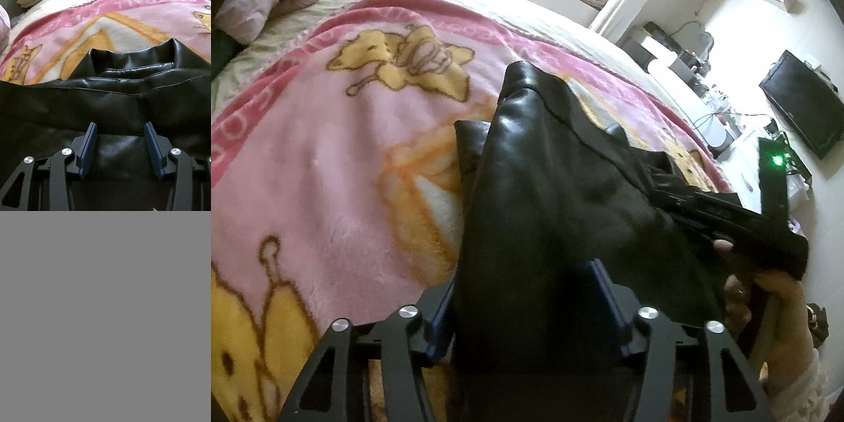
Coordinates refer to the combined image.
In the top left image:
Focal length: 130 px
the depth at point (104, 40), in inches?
8.9 in.
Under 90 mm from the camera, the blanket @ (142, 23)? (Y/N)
N.
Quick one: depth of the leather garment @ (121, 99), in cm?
12.1 cm.
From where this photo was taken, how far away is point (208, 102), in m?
0.085 m.
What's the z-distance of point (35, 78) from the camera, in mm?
249 mm.
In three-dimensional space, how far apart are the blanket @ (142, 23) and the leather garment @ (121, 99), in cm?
18.9 cm.
